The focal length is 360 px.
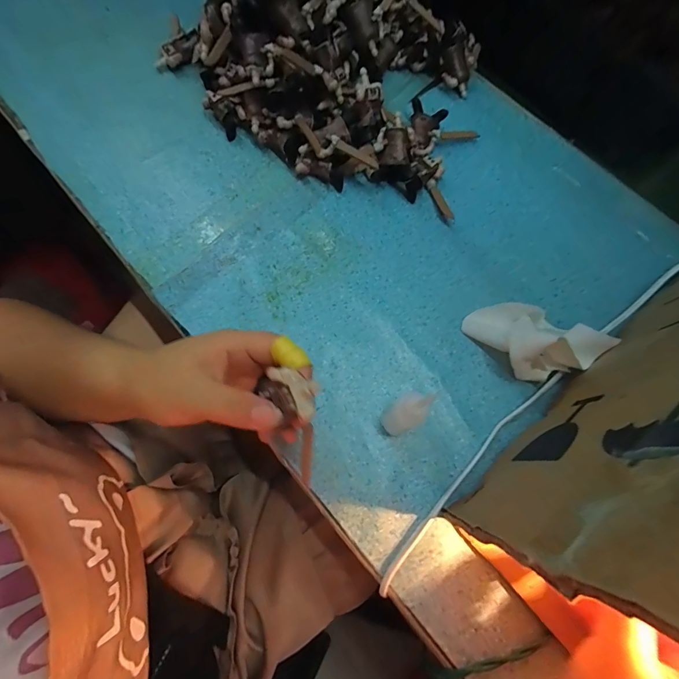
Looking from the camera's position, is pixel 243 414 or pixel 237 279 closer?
pixel 243 414

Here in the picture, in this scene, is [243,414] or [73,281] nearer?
[243,414]

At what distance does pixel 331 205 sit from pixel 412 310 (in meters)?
0.133

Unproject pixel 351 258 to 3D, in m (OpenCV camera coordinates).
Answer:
(0.011, -0.076, 0.341)

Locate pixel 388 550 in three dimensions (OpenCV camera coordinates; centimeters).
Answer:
(3.6, 15.4, 26.5)

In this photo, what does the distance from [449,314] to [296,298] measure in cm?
13.7

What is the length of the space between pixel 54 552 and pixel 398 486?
0.706 feet

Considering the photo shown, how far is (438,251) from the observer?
347 mm

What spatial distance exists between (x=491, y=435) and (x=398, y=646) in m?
0.777

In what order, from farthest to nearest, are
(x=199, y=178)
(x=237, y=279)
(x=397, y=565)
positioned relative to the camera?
(x=199, y=178) → (x=237, y=279) → (x=397, y=565)

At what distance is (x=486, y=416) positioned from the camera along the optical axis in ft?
0.978

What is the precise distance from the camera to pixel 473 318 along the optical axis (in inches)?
12.57

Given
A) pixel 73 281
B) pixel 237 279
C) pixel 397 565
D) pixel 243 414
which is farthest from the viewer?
pixel 73 281

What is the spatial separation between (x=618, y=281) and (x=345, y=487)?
31.0 centimetres

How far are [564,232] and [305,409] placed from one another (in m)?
0.318

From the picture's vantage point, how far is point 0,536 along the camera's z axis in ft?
0.676

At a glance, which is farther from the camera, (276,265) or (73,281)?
(73,281)

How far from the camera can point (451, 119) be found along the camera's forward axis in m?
0.387

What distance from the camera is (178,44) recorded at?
1.285 feet

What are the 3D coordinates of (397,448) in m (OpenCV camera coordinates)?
(0.046, 0.086, 0.289)

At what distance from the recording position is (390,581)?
0.258 meters

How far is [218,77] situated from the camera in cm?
37.6

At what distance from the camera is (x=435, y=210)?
1.181 feet
